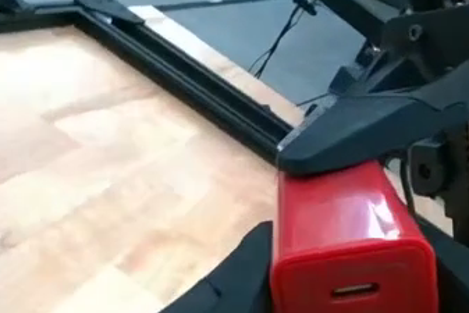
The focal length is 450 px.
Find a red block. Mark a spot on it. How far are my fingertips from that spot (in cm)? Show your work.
Where the fingertips would meet: pixel (341, 238), depth ≈ 11.0 cm
Red block: pixel (354, 258), depth ≈ 7.5 cm
Forward = object depth − fingertip depth = 7.5 − 11.0 = -3.5 cm
Right of the fingertips ≈ -0.1 cm
Down from the fingertips ≈ -0.3 cm
Straight-line distance = √(forward² + right² + down²) = √((-3.5)² + (-0.1)² + (-0.3)²) = 3.5 cm
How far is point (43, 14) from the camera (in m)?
0.480
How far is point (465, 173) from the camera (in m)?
0.155
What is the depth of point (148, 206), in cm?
36.5
